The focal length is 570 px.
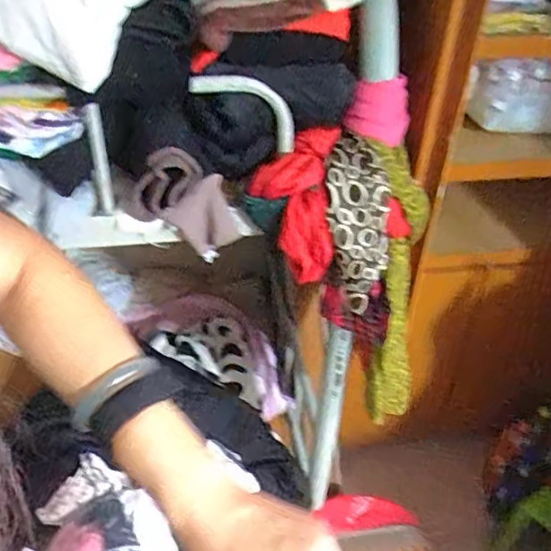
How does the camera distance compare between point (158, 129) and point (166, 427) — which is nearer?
point (166, 427)

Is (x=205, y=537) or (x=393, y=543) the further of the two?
(x=393, y=543)

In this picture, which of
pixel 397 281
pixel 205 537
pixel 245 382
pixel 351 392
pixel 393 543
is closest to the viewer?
pixel 205 537

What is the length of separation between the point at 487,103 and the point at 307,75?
27.53 inches

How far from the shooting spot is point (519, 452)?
1.597m

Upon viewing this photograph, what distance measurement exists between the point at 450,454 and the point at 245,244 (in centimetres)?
90.5

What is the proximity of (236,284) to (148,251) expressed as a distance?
0.309 m

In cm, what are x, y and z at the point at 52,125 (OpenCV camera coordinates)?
(-28.8, -19.4, 73.8)

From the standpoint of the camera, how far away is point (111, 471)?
1233 millimetres

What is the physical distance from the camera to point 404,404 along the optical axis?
102.5 centimetres

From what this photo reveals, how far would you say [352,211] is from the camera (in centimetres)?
74.4

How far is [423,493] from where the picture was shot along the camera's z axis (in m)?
1.796

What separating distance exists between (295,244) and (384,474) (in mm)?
1335

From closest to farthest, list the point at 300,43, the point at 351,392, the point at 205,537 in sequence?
the point at 205,537 < the point at 300,43 < the point at 351,392

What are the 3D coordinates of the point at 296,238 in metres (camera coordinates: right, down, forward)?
(0.028, -0.050, 0.777)

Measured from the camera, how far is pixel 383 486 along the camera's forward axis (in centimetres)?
186.6

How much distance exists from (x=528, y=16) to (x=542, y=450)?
44.35 inches

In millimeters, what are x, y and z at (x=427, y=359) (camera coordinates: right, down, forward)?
(456, 251, 1714)

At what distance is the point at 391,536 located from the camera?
1.333 meters

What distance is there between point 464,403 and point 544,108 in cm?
91.6

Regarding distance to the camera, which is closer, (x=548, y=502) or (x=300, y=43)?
(x=300, y=43)

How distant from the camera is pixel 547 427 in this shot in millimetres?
1656

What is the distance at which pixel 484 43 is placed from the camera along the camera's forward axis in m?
1.200
